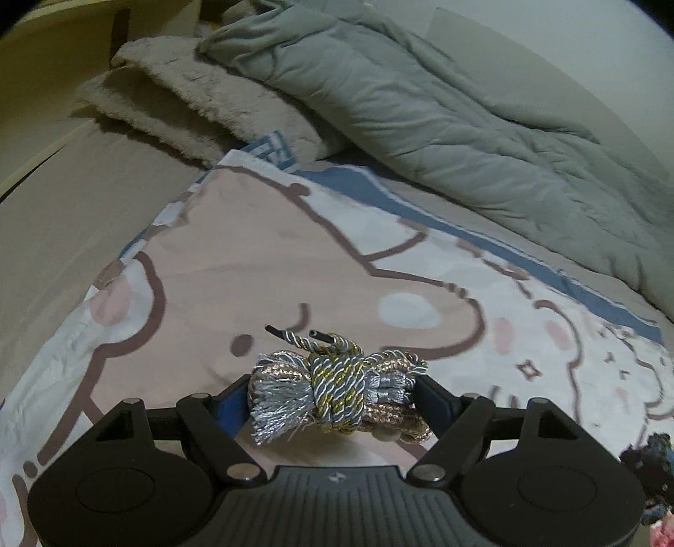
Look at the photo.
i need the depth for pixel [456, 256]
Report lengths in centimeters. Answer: Pixel [456, 256] sits about 36.7 centimeters away.
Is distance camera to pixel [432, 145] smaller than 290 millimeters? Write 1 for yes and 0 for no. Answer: 0
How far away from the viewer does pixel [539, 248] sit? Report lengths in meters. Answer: Depth: 0.517 meters.
